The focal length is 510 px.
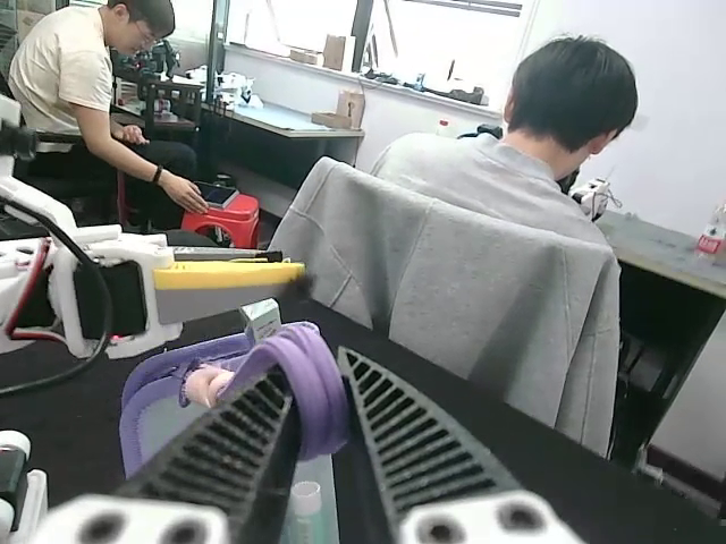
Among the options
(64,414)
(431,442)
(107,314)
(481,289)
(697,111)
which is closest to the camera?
(431,442)

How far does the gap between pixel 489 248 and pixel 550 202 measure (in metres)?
0.12

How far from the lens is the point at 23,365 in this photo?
1.728 ft

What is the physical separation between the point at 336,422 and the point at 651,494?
0.57 metres

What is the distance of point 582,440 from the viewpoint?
826mm

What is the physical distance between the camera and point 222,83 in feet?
7.91

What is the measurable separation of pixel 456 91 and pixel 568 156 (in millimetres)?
1418

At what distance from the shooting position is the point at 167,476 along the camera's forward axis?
0.09m

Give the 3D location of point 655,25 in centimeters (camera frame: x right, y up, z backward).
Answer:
(100.8, 81.4, -172.5)

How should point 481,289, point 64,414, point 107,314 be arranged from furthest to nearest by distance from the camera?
1. point 481,289
2. point 64,414
3. point 107,314

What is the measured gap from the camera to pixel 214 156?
256.7 centimetres

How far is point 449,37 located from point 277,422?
93.64 inches

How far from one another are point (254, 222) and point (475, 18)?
1.24 metres

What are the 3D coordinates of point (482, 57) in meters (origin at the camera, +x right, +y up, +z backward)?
(0.528, 0.873, -2.138)

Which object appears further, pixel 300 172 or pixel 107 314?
pixel 300 172

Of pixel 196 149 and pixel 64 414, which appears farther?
pixel 196 149

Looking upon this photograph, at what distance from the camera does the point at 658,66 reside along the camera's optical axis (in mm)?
1742

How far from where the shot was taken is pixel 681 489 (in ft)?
5.30

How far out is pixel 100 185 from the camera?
2108mm

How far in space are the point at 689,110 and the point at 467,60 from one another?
0.86m

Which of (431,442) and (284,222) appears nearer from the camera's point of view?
(431,442)

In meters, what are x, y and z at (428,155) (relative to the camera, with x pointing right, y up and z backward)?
(0.121, 0.186, -0.853)

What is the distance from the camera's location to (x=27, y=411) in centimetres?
47.2
